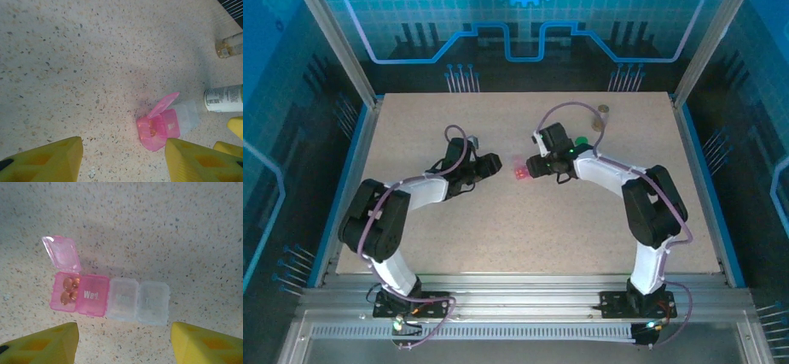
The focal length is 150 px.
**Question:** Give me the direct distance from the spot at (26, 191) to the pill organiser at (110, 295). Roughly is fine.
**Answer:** Roughly 7 inches.

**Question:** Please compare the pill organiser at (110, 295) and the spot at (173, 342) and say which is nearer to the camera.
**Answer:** Looks like the spot at (173, 342).

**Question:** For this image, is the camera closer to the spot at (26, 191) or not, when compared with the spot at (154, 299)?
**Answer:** No.

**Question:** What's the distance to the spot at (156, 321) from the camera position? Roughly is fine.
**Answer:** 5 inches.

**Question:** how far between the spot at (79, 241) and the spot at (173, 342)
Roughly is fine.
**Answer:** That's roughly 6 inches.

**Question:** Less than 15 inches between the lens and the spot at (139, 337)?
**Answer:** Yes.

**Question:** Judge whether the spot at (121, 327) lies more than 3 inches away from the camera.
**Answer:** Yes.

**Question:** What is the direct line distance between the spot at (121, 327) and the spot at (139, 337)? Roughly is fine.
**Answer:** Best guess: 1 inch.

